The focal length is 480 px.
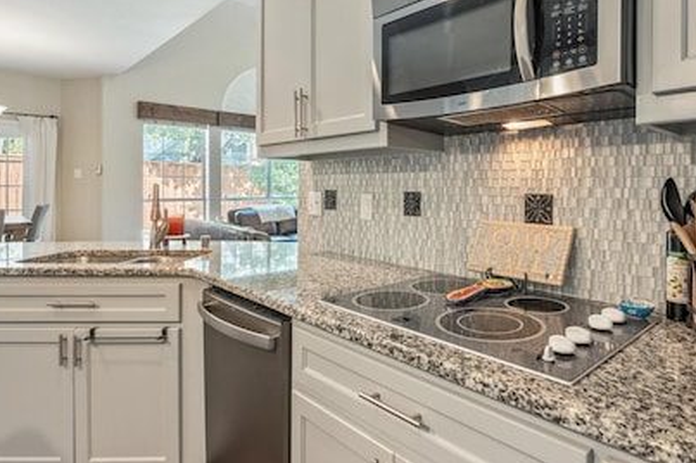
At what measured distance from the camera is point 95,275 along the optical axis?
1946 millimetres

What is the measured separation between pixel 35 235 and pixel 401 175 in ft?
16.4

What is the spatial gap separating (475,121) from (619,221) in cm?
49

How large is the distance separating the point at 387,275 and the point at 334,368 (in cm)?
56

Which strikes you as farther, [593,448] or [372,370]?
[372,370]

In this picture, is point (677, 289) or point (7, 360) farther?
point (7, 360)

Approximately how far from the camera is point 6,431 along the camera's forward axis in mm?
2082

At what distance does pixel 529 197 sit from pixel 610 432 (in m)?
0.89

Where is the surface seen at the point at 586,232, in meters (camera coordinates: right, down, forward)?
(0.67, 0.00, 1.28)

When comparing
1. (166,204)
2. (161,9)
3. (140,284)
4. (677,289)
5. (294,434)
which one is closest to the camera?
(677,289)

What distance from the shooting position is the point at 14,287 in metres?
2.00

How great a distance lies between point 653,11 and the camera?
0.83 meters

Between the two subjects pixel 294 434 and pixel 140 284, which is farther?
pixel 140 284

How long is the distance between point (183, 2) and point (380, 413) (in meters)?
3.82

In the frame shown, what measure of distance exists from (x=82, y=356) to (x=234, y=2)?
5.79m

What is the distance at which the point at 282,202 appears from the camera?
25.3 ft

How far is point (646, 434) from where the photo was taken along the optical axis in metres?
0.61

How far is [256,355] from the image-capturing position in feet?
4.87

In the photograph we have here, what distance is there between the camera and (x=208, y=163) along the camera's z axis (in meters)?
6.78

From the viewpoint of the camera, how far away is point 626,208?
1.18 m

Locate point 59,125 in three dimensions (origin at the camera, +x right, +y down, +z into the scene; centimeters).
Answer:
(-363, -139, 661)

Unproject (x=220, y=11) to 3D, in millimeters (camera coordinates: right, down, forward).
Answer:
(-1673, -2967, 6543)

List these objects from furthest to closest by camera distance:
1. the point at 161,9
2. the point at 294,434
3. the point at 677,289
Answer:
1. the point at 161,9
2. the point at 294,434
3. the point at 677,289
